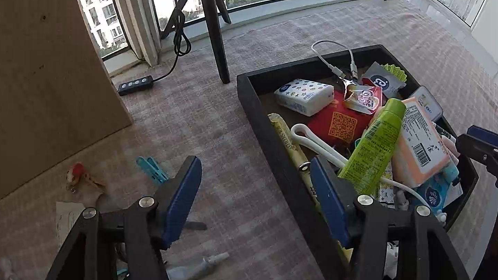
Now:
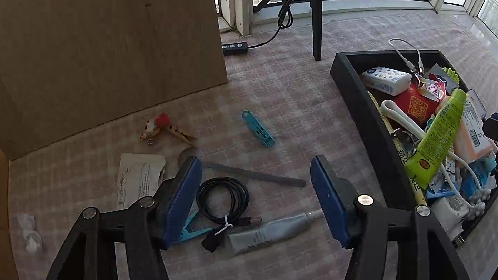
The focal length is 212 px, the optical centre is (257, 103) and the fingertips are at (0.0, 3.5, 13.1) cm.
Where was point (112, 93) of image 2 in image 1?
[37, 148]
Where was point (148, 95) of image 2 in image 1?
[63, 147]
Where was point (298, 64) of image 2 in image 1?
[203, 92]
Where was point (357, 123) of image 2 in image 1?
[265, 153]
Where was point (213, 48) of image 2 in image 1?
[107, 94]
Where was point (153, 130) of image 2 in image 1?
[72, 180]
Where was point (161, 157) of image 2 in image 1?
[81, 204]
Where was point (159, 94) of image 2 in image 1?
[72, 145]
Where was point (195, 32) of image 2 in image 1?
[87, 81]
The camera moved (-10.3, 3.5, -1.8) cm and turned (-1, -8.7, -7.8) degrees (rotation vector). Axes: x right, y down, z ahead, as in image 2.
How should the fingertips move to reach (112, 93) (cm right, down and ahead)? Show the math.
Match in image 1: (37, 148)
Lens distortion: too large to triangulate
Depth by eye ~ 25.6 cm
Right of the camera ~ -21.0 cm
Down from the camera ~ -1.5 cm
From the fingertips = (right, down, depth) - fingertips = (-21.0, -1.5, 25.6) - (0.0, 3.5, 13.1) = (-21.0, -5.0, 12.5) cm
Would the fingertips close on that exact spot? no
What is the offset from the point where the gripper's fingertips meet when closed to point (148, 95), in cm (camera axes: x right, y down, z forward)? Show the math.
Match in image 1: (63, 147)
Lens distortion: too large to triangulate
Depth by eye ~ 28.6 cm
Right of the camera ~ -16.1 cm
Down from the camera ~ -1.2 cm
From the fingertips = (right, down, depth) - fingertips = (-16.1, -1.2, 28.6) - (0.0, 3.5, 13.1) = (-16.1, -4.7, 15.5) cm
Would the fingertips close on that exact spot? no
